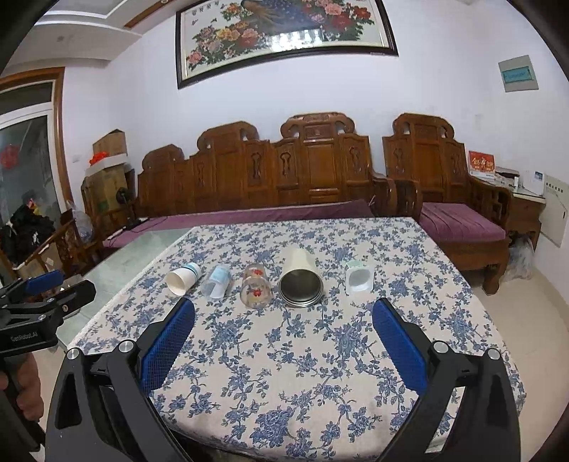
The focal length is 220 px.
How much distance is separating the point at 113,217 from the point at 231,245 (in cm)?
159.2

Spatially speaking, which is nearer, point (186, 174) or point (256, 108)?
point (256, 108)

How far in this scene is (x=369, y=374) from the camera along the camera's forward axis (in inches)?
10.65

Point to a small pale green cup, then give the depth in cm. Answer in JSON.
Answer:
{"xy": [358, 278], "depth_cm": 44.5}

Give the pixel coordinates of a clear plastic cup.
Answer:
(217,281)

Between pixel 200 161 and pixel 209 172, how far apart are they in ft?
0.470

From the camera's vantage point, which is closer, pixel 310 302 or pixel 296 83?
pixel 310 302

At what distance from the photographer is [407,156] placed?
128.2 cm

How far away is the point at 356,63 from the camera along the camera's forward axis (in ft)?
3.750

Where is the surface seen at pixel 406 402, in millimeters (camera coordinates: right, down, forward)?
(174, 230, 208)

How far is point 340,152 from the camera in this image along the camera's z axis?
4.566 feet

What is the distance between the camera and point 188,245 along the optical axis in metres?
0.815

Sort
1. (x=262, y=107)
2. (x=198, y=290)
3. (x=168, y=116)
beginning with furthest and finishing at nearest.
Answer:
(x=168, y=116) → (x=262, y=107) → (x=198, y=290)

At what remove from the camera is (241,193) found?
5.290 feet

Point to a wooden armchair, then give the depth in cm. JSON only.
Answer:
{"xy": [459, 199], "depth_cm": 120.5}

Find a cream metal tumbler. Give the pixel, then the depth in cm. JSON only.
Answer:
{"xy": [301, 276], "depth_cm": 45.1}

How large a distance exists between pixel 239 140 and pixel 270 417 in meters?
1.665

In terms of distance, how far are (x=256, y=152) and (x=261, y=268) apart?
1.248 m

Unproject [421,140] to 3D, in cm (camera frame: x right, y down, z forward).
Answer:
(99.3, -71.2, 121.7)

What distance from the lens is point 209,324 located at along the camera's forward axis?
41.5cm

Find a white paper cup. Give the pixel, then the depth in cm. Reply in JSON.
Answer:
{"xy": [182, 278], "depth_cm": 49.8}

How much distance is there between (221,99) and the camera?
1.445 meters
